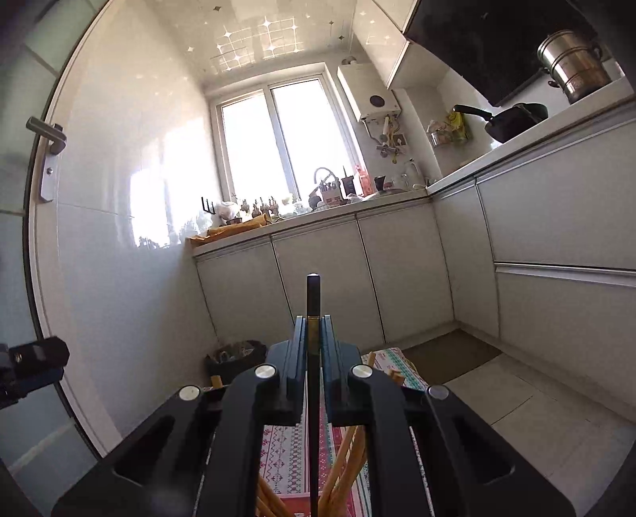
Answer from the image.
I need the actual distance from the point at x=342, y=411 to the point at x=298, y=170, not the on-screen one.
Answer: 1.881 m
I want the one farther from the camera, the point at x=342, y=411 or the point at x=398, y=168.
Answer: The point at x=398, y=168
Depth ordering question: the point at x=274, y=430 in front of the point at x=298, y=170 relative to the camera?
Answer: Yes
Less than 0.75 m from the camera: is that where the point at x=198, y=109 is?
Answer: No
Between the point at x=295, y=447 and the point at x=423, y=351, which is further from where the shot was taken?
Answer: The point at x=423, y=351
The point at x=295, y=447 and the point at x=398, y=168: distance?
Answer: 1.757 m
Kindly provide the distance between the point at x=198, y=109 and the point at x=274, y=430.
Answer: 2.044 m
